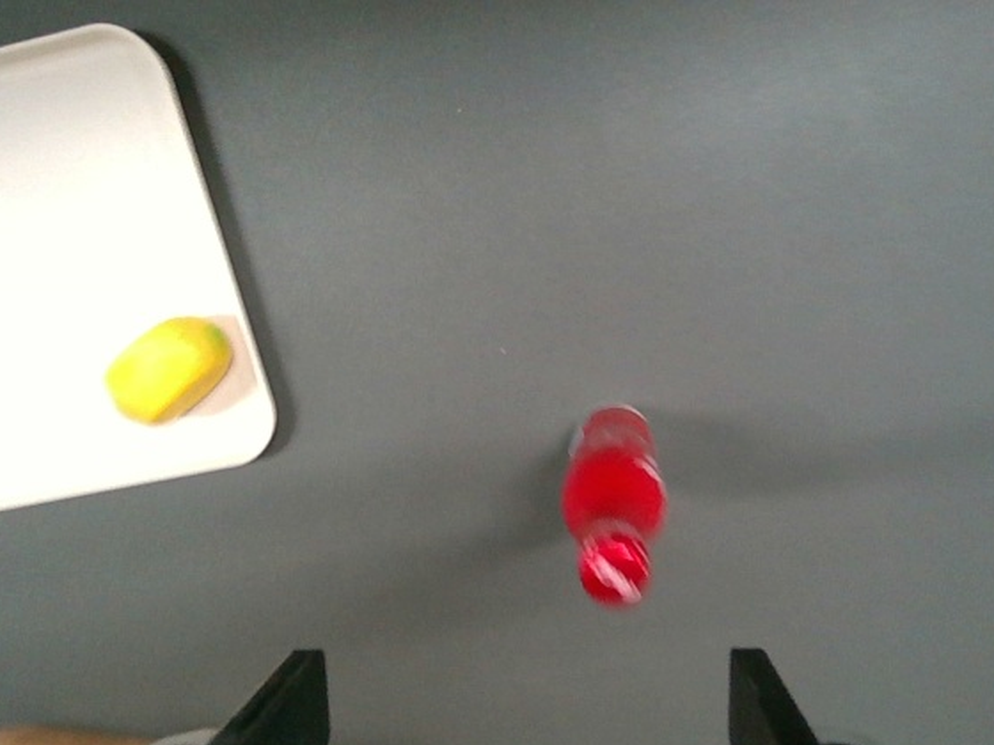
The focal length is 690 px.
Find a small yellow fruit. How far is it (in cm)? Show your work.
Pixel: (167, 371)
Edge pixels: (124, 413), (213, 324)
Size in pixels = sqrt((213 - 124)^2 + (413 - 324)^2) = 126 px
True size: about 7.2 cm
Depth = focal length * true size / size in pixels = 690 * 7.2 / 126 = 39.4 cm
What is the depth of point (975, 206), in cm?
38.5
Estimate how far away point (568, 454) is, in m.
0.432
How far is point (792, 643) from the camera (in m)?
0.459
